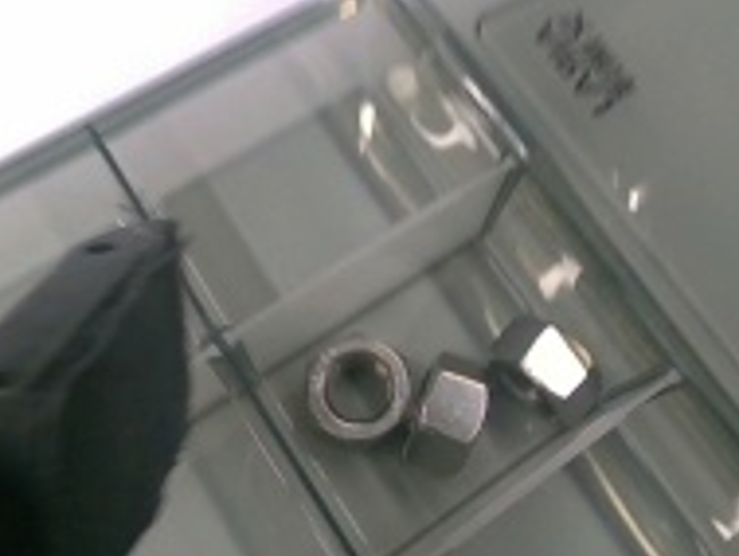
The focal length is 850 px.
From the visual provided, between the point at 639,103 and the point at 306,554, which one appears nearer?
the point at 306,554

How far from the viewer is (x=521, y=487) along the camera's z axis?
183mm

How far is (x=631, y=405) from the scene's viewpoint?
17.2cm

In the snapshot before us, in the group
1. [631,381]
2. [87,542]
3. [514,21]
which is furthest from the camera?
[514,21]

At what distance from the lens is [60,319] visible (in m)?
0.076

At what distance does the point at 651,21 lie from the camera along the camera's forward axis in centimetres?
20.4

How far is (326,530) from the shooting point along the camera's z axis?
0.179 m

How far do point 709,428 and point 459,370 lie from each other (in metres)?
0.058

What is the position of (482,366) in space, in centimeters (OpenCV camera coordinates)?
(2.5, 1.9, 18.9)

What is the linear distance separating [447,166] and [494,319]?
0.038 meters

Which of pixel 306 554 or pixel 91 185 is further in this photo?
pixel 91 185

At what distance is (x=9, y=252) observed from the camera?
0.632 ft

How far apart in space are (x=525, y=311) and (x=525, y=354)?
0.58 inches

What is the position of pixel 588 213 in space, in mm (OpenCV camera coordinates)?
(45, -13, 172)

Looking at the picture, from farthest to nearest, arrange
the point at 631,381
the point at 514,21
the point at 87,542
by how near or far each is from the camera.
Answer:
the point at 514,21 → the point at 631,381 → the point at 87,542

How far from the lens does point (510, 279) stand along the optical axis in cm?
19.5

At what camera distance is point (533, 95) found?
19.2 cm

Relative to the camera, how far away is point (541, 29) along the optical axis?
197 mm

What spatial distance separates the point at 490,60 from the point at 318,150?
0.149ft

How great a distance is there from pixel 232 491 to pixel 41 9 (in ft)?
0.413

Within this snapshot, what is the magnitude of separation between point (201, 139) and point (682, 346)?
118 mm

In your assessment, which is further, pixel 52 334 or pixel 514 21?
pixel 514 21

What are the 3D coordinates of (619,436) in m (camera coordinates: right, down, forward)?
(0.055, 0.034, 0.186)
